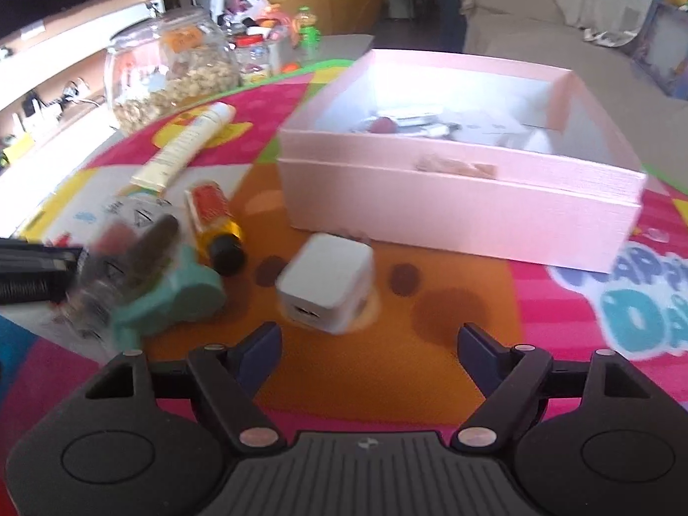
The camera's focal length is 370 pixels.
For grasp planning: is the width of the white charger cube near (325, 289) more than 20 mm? Yes.
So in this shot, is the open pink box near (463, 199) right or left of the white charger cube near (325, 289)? right
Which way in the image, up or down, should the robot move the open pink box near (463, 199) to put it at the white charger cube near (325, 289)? down
